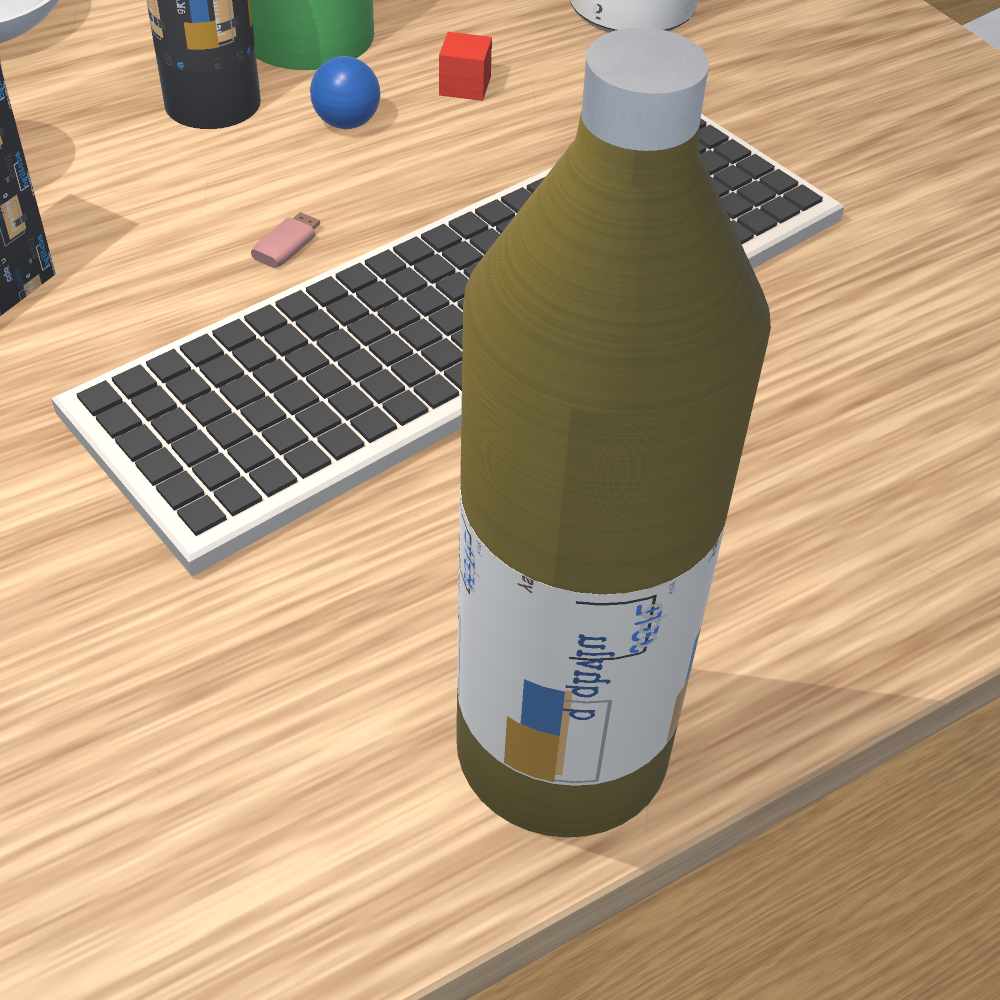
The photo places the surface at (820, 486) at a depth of 669mm.
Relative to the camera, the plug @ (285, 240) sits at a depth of 768mm.
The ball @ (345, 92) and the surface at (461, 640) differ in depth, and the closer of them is the surface at (461, 640).
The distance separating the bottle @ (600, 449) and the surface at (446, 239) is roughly 408mm.
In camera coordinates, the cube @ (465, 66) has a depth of 866mm.
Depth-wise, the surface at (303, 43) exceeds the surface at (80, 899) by 368mm.
